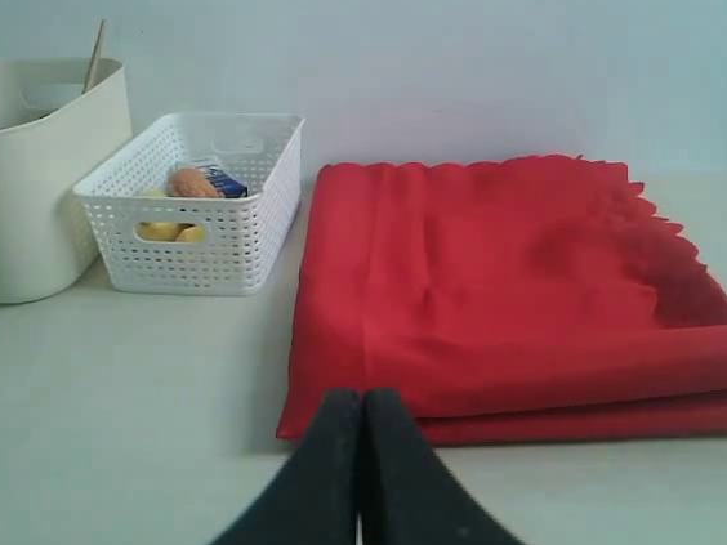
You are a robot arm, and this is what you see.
Along the camera's depth axis, how much farther is the point at (306, 59) than the point at (310, 367)? Tell me briefly.
=> Estimated 25.7 cm.
Measure the point at (423, 352) to the point at (526, 156), straight line. Tell me briefly.
=> The distance is about 37.4 cm.
Say the depth of the point at (713, 76). Tell me briefly.
=> About 65.4 cm.
the depth at the point at (423, 352)? Tell me briefly.
=> It's 39.1 cm away.
